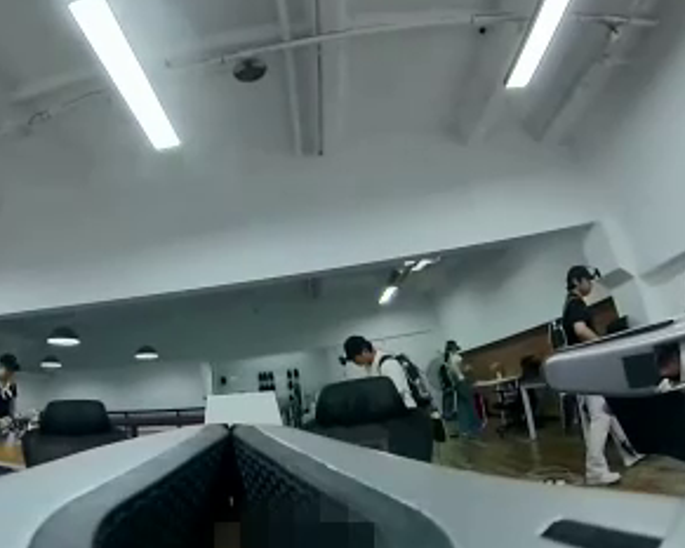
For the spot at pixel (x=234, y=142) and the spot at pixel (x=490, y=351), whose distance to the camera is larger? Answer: spot at pixel (x=490, y=351)
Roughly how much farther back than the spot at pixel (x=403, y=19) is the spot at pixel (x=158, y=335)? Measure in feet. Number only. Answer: 8.0
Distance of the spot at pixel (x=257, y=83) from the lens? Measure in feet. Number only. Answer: 9.2
